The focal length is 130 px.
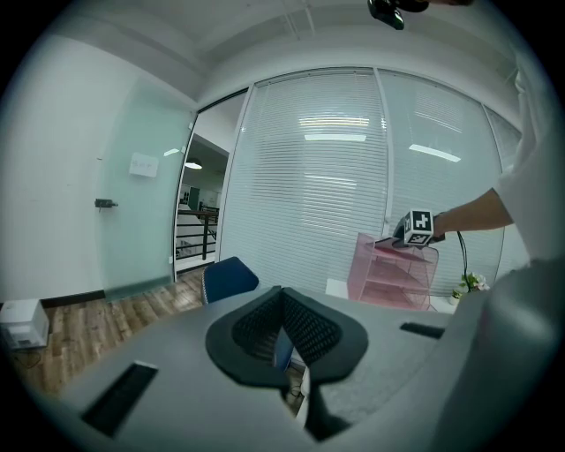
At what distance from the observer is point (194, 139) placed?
1.760 meters

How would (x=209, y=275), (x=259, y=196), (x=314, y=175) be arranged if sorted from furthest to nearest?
(x=259, y=196) → (x=314, y=175) → (x=209, y=275)

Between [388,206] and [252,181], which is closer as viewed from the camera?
[388,206]

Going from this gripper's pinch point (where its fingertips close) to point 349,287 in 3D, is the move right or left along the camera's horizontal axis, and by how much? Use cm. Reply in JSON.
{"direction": "right", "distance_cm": 31.7}

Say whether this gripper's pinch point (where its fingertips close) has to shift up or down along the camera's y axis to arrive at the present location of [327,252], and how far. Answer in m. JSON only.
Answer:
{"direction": "down", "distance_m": 0.106}

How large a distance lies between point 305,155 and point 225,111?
2.173m

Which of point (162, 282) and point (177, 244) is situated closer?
point (162, 282)

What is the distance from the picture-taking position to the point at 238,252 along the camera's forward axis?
95.6 cm

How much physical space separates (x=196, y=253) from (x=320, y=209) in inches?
89.93

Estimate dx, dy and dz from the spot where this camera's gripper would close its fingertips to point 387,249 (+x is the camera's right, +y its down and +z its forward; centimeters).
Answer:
(32.7, 2.6, 24.6)

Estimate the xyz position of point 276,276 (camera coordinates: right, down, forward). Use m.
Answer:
(-0.033, 0.345, 0.841)

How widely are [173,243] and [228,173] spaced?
1.271 meters

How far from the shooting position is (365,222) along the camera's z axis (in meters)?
0.660

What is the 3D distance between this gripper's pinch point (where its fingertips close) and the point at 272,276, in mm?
803

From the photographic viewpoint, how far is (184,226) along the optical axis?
174.7 cm

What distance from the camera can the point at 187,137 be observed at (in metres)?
1.402

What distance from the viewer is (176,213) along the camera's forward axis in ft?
4.828

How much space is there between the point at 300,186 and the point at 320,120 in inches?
20.06

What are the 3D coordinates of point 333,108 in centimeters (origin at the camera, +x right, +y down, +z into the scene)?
(36.5, -82.6, 73.2)

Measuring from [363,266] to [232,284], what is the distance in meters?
0.616

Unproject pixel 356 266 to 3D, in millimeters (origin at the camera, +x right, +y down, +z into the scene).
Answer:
(334, 188, 538)

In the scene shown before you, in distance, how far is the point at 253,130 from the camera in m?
0.960

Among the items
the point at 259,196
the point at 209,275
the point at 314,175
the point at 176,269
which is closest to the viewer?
the point at 209,275

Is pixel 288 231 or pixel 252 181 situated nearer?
pixel 288 231

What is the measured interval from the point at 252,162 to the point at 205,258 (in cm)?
201.9

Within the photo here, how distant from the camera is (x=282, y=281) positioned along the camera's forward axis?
0.823 m

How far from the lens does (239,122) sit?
101.3cm
